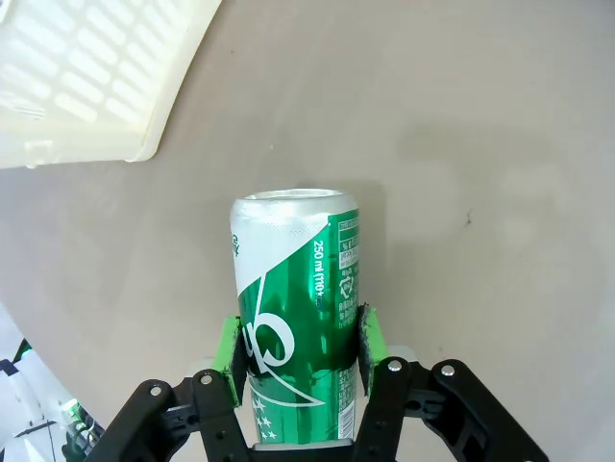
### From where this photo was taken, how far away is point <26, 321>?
Along the camera's viewing axis, point <26, 321> is 35.7 cm out.

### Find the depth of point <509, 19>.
Looking through the camera, point <509, 19> is about 14.2 cm away.

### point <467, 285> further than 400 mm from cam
no

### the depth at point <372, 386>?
Measured from the camera, point <372, 386> is 10.3 cm away.

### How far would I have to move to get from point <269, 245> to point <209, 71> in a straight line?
A straight line from point <269, 245> to point <209, 71> would be 14.8 cm long.

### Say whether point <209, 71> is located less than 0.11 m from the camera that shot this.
no

